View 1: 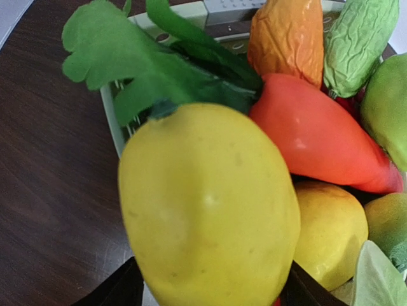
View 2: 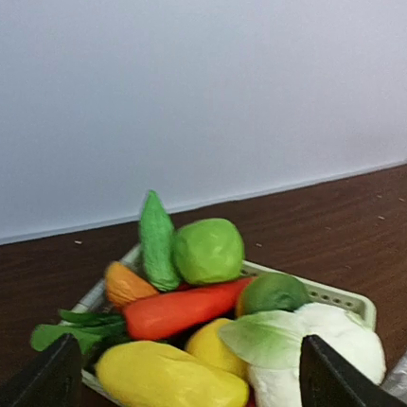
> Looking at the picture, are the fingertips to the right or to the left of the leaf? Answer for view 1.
right
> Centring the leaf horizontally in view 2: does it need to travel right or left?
left
